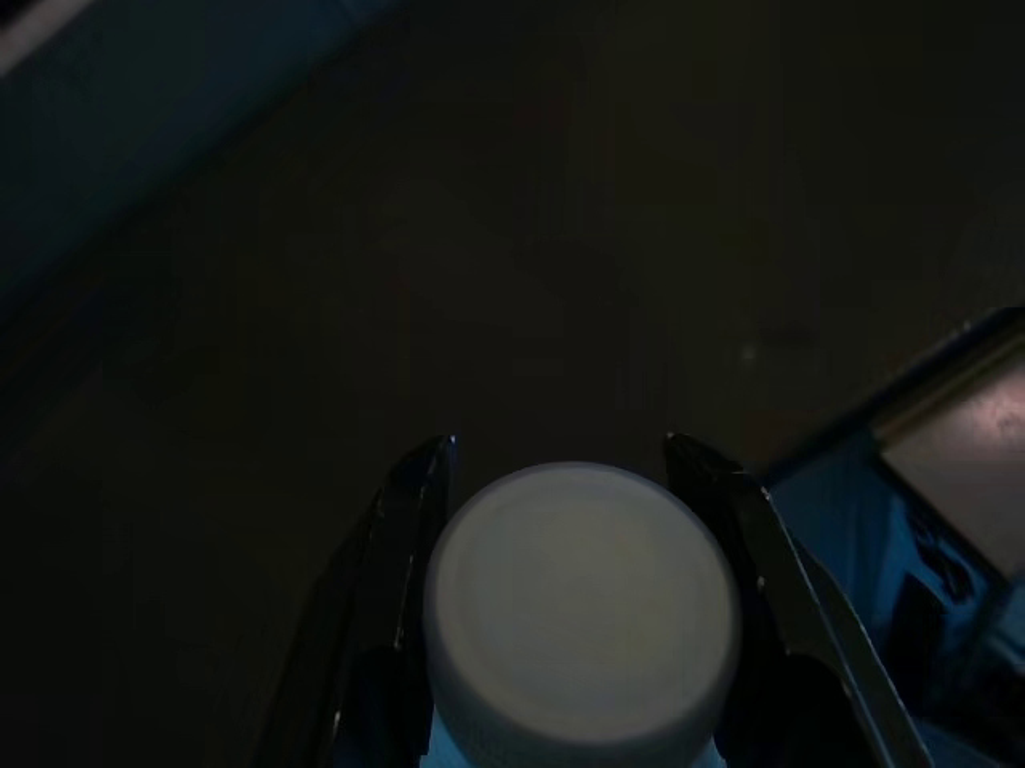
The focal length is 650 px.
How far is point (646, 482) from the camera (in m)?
0.080
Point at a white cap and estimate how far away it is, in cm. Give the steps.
Location: (582, 616)
Edges: (425, 616), (737, 616)
Span in the image = 737 - 425 = 312 px
Actual span: about 3.4 cm
Depth = focal length * actual span / span in the image = 650 * 3.4 / 312 = 7.1 cm
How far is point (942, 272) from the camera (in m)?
0.227
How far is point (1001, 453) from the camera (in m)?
0.196
